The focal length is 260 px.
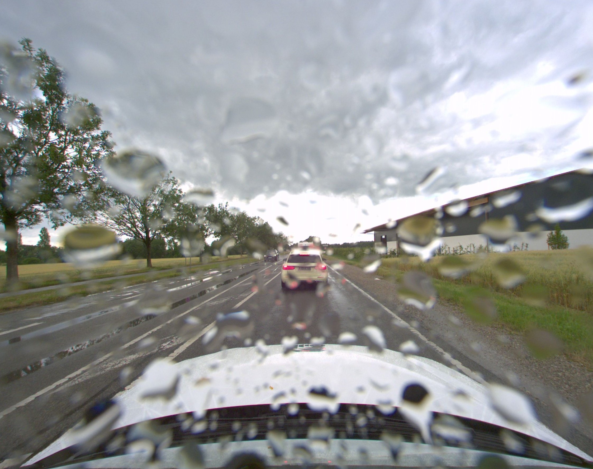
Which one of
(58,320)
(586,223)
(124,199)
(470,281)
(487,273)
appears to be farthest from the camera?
(586,223)

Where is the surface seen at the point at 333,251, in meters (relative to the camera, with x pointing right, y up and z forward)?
(9.96, -4.52, 67.34)

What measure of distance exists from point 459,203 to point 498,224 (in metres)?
5.31

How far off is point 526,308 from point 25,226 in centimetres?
2694

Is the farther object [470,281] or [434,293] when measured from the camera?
[470,281]

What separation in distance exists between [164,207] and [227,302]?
73.0 feet

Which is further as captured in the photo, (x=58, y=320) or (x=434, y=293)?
(x=434, y=293)

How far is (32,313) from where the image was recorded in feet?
25.5

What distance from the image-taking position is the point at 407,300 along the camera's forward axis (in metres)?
7.51

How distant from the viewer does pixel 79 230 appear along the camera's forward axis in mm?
25687

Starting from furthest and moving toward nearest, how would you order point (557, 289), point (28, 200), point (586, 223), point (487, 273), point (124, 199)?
point (586, 223), point (124, 199), point (28, 200), point (487, 273), point (557, 289)

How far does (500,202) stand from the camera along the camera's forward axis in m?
32.7

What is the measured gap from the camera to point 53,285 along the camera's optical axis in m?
16.7

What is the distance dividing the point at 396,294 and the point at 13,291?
2014 centimetres

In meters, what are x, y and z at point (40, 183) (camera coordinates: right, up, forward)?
(-14.00, 2.74, 14.40)

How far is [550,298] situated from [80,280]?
85.1 feet

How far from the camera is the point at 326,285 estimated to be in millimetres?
9061

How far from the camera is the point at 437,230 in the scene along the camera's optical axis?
4605cm

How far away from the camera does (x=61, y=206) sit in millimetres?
16630

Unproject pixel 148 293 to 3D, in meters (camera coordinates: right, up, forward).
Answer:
(-5.94, -2.36, 10.28)

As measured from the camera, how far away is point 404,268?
1874 centimetres

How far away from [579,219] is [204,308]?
4656 centimetres

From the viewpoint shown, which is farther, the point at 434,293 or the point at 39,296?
the point at 39,296
